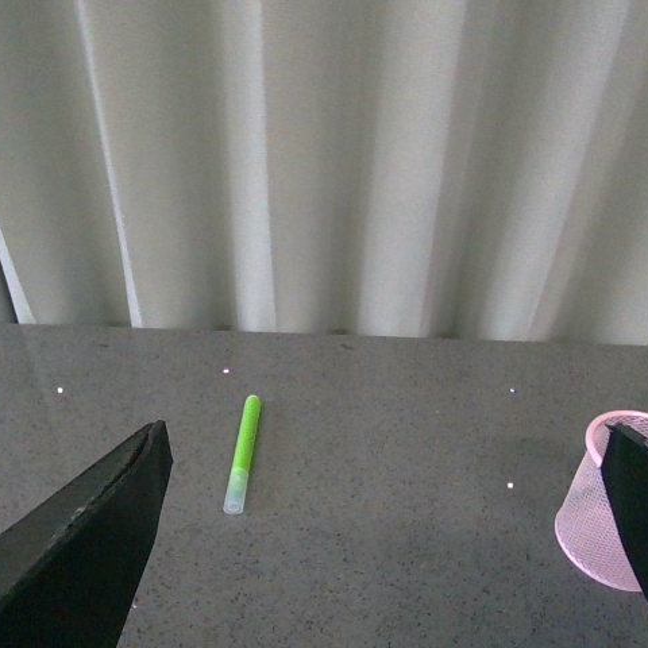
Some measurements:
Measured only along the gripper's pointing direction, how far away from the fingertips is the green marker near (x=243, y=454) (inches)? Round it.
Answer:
11 in
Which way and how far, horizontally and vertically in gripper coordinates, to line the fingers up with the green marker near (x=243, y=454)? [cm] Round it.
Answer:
left 9 cm, down 26 cm
